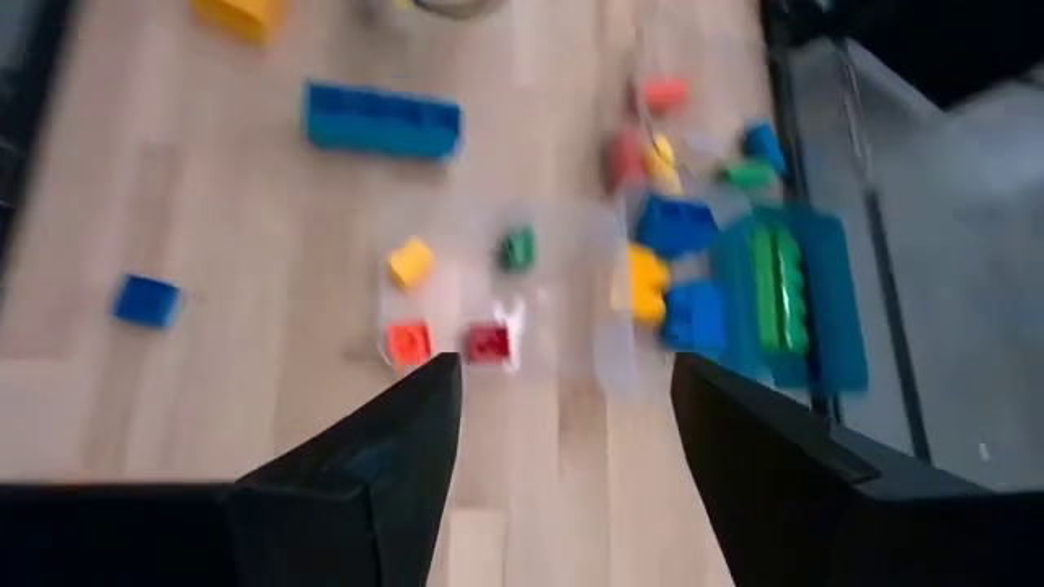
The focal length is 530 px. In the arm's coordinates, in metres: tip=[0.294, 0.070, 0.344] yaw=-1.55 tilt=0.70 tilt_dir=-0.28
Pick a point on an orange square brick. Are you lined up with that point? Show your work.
Orange square brick: at (408, 333)
Spot straight below the gripper: (427, 442)
Error right in the image ≈ -0.022 m
Error up in the image ≈ 0.084 m
Image right, in the arm's axes = (cos(yaw), sin(yaw)) = (cos(-1.55), sin(-1.55)) = (0.021, -1.000)
Image up, in the arm's axes = (-sin(yaw), cos(yaw)) = (1.000, 0.021)
Move = error right * image right + error up * image up = -0.022 * (0.021, -1.000) + 0.084 * (1.000, 0.021) = (0.084, 0.024) m
Target = tip + move = (0.294, 0.070) + (0.084, 0.024) = (0.378, 0.094) m
Distance to move = sqrt(0.084^2 + 0.024^2) = 0.087 m
Lined up (within 0.02 m)? 0.087 >= 0.02, so no
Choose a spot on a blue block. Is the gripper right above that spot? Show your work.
Blue block: at (361, 119)
Spot straight below the gripper: (427, 442)
Error right in the image ≈ -0.073 m
Error up in the image ≈ 0.250 m
Image right, in the arm's axes = (cos(yaw), sin(yaw)) = (cos(-1.55), sin(-1.55)) = (0.021, -1.000)
Image up, in the arm's axes = (-sin(yaw), cos(yaw)) = (1.000, 0.021)
Move = error right * image right + error up * image up = -0.073 * (0.021, -1.000) + 0.250 * (1.000, 0.021) = (0.248, 0.078) m
Target = tip + move = (0.294, 0.070) + (0.248, 0.078) = (0.542, 0.148) m
Distance to move = sqrt(0.248^2 + 0.078^2) = 0.260 m
Lined up (within 0.02 m)? 0.260 >= 0.02, so no
